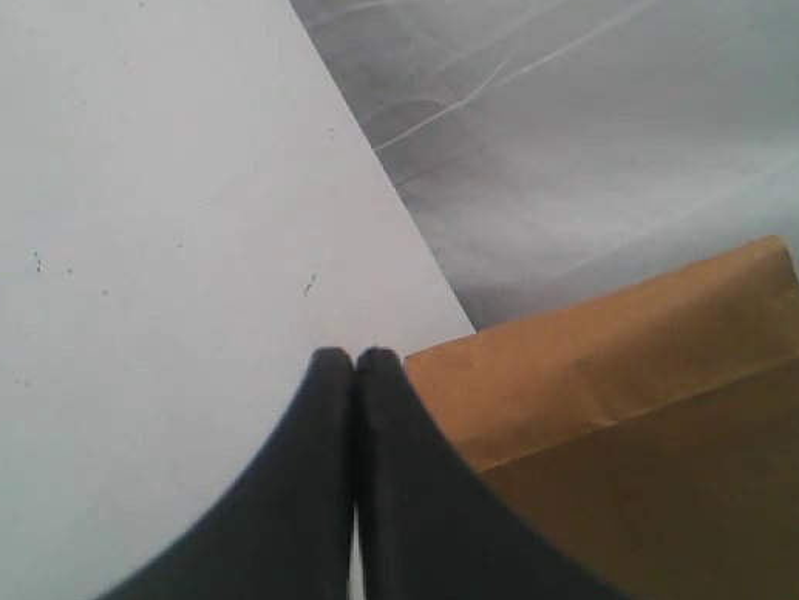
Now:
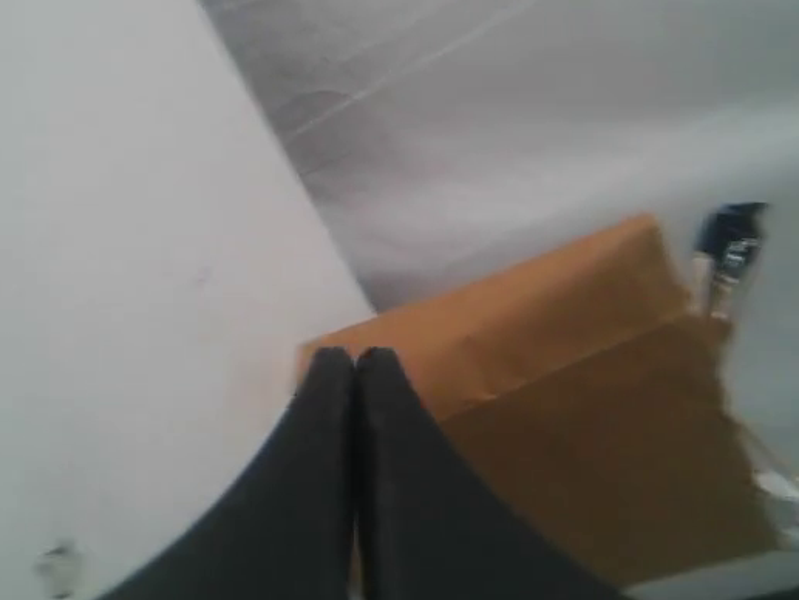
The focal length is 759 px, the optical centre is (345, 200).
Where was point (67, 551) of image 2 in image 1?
hidden
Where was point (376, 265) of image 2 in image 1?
[474, 278]
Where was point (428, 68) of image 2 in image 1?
[528, 76]
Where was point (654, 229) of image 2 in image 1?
[783, 254]
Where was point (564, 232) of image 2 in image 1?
[673, 246]
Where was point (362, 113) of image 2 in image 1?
[458, 123]
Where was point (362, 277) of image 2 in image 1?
[460, 291]
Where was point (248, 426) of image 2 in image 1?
hidden
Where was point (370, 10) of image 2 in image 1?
[467, 18]
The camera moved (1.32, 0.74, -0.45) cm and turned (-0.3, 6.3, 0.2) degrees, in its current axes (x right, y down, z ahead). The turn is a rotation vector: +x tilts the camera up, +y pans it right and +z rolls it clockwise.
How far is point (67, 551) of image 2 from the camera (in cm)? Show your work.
Same point in image 1: hidden, so can't triangulate
Depth ~ 31.6 cm
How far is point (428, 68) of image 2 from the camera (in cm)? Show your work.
Same point in image 1: (528, 76)
Lens distortion: small
Without the rotation = (528, 76) rotated by (0.3, -6.3, -0.2) degrees = (441, 74)
Parallax in x = 441 - 428 = 13 px
Pixels from centre = 441 - 345 = 96 px
Depth = (focal length * move right - pixels from centre * move ahead) / parallax = (759 * 1.32 - 96 * (-0.45)) / 13 = (1001.88 - (-43.2)) / 13 = 1045.08 / 13 = 80.4 cm
